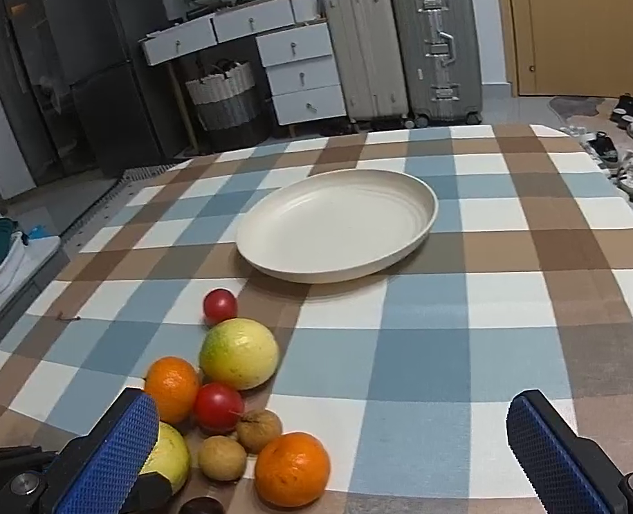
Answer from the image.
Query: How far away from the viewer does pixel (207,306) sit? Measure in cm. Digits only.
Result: 33.6
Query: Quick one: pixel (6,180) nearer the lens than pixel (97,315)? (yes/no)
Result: no
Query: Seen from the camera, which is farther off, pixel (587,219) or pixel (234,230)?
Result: pixel (234,230)
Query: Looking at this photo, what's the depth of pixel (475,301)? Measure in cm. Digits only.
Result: 30.5
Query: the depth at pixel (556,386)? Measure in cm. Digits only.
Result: 22.6
